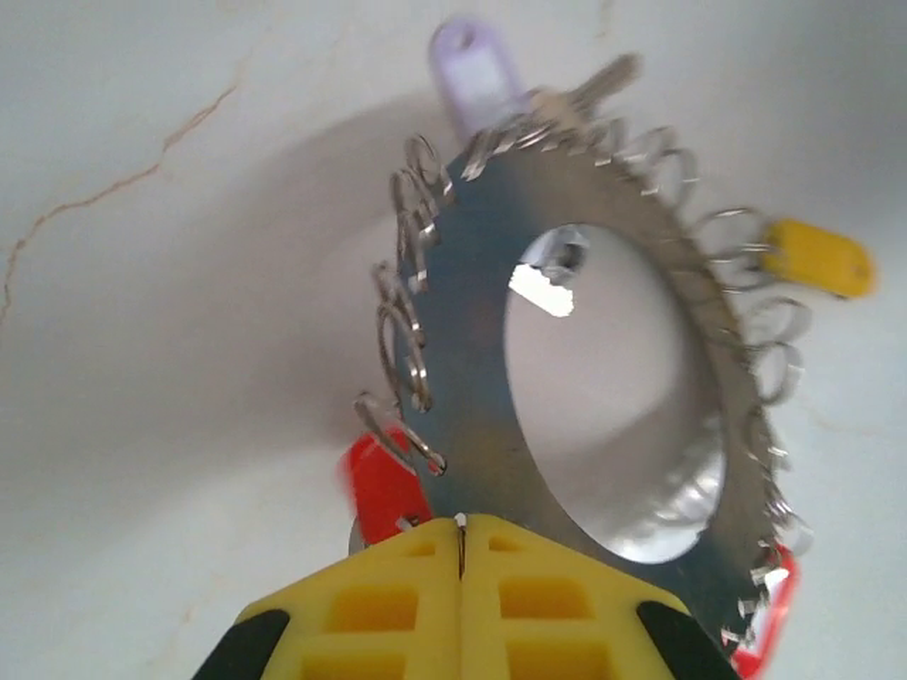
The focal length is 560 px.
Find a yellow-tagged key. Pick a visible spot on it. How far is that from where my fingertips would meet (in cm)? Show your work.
Where the fingertips would meet: pixel (463, 546), depth ≈ 9.4 cm
Yellow-tagged key: pixel (811, 255), depth ≈ 18.9 cm
Forward = object depth − fingertip depth = 18.9 − 9.4 = 9.5 cm
Right of the fingertips ≈ 12.0 cm
Down from the fingertips ≈ -6.3 cm
Distance = √(forward² + right² + down²) = √(9.5² + 12.0² + (-6.3)²) = 16.6 cm
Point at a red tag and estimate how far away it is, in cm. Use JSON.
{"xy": [389, 499], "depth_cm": 14.3}
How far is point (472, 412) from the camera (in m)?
0.107
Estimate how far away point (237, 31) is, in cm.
15.5
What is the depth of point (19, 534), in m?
0.137
